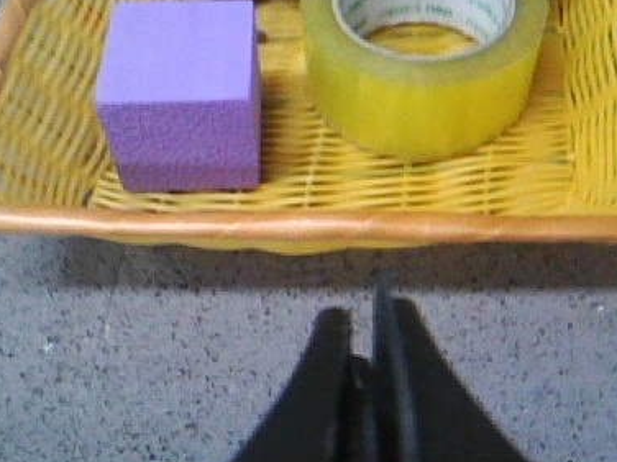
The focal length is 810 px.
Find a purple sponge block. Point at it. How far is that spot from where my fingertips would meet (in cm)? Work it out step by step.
Where the fingertips would meet: at (375, 367), depth ≈ 11.7 cm
Purple sponge block: at (179, 79), depth ≈ 31.4 cm
Forward = object depth − fingertip depth = 31.4 − 11.7 = 19.7 cm
Right of the fingertips ≈ -7.1 cm
Down from the fingertips ≈ -5.8 cm
Distance = √(forward² + right² + down²) = √(19.7² + (-7.1)² + (-5.8)²) = 21.7 cm
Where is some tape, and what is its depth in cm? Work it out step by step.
Position in the image: (412, 107)
Edge pixels: (306, 45), (539, 45)
Span in pixels = 539 − 306 = 233 px
Actual span ≈ 9.9 cm
Depth = focal length × actual span ÷ span in pixels = 810 × 9.9 ÷ 233 = 34.4 cm
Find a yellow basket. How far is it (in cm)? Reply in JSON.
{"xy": [616, 153], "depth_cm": 33.5}
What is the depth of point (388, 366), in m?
0.094
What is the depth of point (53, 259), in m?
0.350
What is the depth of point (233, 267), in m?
0.344
